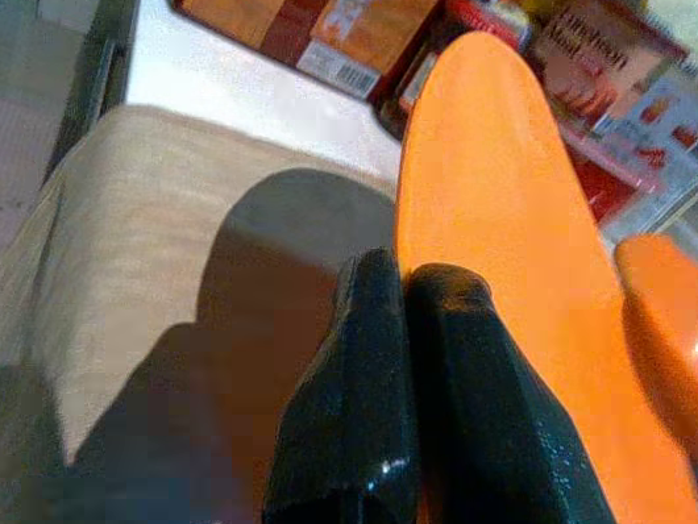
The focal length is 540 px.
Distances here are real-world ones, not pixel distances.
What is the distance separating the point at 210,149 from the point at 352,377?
0.739 feet

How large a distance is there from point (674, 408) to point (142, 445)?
231 mm

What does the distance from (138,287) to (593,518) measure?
0.164 metres

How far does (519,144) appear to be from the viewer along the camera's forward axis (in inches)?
7.98

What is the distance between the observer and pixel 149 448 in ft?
0.488

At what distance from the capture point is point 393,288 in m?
0.081

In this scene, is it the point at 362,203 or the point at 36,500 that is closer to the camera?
the point at 36,500

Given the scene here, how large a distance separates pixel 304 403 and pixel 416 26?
14.97 inches

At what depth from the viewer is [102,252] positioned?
0.630ft

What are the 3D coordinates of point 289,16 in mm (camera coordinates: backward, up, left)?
(-368, 173, 42)

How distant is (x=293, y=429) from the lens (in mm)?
63

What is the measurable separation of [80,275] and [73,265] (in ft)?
0.039

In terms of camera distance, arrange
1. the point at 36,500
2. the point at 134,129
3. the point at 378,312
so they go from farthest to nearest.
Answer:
the point at 134,129 > the point at 36,500 > the point at 378,312

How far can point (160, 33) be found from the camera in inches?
13.30

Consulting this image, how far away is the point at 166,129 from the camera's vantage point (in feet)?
0.853

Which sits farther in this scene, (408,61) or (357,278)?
(408,61)

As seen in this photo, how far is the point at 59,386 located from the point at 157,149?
0.124 metres

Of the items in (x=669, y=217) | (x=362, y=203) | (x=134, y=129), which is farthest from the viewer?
(x=669, y=217)

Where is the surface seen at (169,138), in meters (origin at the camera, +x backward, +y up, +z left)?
(-0.255, 0.059, 0.086)

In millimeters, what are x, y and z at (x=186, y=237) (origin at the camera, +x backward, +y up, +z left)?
(-213, 10, 65)

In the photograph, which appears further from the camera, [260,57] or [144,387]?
[260,57]

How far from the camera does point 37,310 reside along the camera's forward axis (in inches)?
7.91

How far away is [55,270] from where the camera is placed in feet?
0.676
